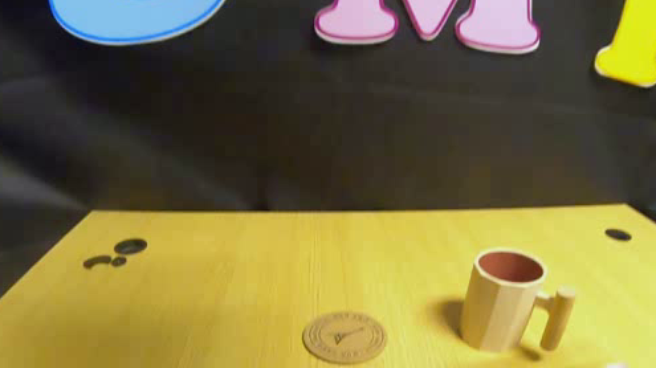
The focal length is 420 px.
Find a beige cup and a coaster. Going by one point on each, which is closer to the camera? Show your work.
Beige cup: at (500, 302), depth ≈ 37.1 cm
Coaster: at (341, 335), depth ≈ 43.4 cm
Comparison: 37.1 < 43.4
Answer: beige cup
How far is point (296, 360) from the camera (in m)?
0.396
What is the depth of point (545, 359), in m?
0.390
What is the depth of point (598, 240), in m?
0.641
